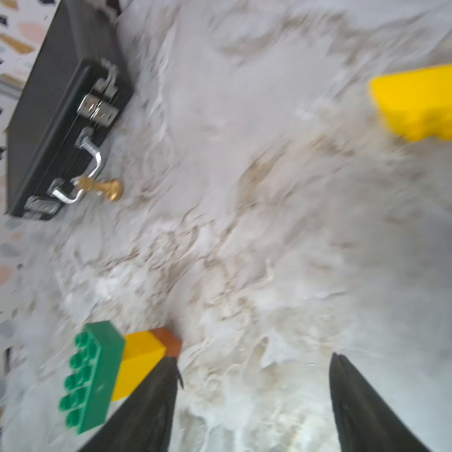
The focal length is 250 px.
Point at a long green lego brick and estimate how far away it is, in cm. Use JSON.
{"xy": [95, 361], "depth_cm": 17.6}
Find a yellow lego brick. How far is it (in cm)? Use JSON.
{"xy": [145, 349], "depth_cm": 21.4}
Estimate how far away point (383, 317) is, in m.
0.149
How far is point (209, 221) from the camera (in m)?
0.240
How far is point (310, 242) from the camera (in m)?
0.180
